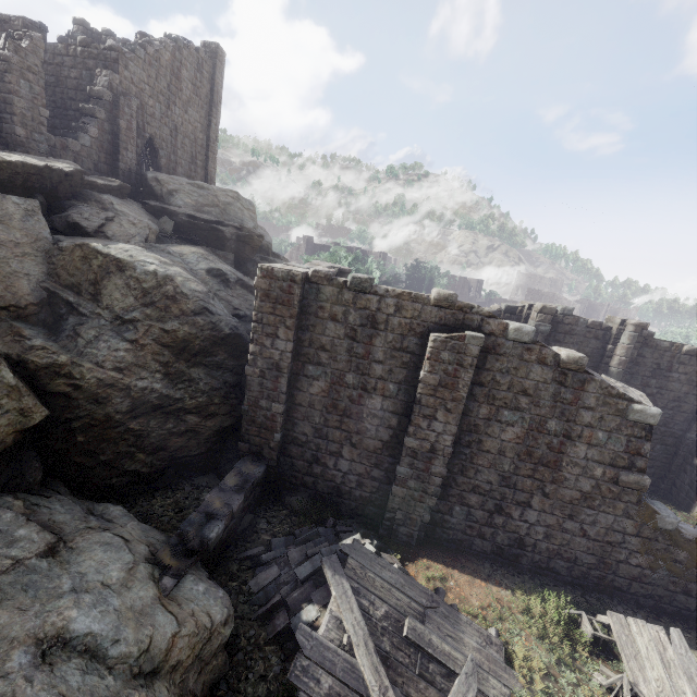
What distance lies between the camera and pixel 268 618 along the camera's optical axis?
25.0 ft

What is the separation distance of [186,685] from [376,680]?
317cm

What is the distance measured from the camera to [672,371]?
17.1 meters

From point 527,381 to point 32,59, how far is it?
67.8 ft

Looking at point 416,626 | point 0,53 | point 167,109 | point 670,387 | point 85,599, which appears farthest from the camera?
point 167,109

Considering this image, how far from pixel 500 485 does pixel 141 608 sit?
29.7 ft

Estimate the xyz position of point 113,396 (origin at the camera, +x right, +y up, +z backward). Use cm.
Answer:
(-636, -131, -944)

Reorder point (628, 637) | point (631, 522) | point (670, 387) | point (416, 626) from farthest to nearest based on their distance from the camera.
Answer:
point (670, 387), point (631, 522), point (628, 637), point (416, 626)

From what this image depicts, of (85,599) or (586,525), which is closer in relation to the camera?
(85,599)

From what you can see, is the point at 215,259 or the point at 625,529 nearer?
the point at 625,529

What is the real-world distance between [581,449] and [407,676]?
6960mm

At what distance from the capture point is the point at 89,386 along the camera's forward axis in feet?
29.8

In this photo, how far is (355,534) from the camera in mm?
10047

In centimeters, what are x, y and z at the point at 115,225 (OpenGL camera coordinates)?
(-812, 428, -1217)

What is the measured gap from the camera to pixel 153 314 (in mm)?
10312

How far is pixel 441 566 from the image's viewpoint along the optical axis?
10117 mm

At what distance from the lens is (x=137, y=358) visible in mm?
9727

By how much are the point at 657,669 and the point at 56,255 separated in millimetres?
17917

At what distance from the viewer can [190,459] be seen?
11.5m

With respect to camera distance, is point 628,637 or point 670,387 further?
point 670,387

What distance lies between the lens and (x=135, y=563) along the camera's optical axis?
6742 millimetres

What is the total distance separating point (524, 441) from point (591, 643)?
4938 millimetres

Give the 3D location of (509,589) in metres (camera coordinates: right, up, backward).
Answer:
(4.48, -6.72, -9.71)
